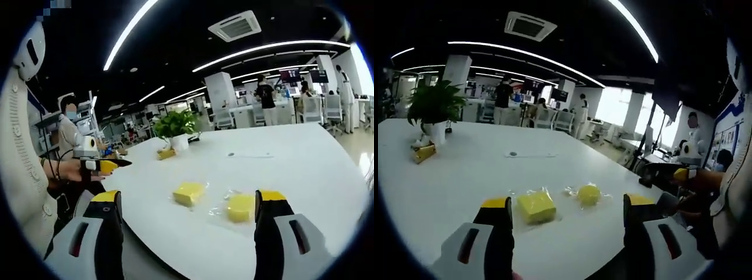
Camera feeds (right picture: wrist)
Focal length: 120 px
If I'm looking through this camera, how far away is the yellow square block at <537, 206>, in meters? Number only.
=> 0.277
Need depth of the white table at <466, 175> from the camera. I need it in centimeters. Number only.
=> 31.5
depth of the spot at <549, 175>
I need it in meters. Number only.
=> 0.506
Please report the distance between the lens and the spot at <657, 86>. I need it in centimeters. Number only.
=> 60.7
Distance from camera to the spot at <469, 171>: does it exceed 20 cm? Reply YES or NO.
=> YES.
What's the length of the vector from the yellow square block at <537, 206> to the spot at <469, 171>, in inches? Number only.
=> 11.7
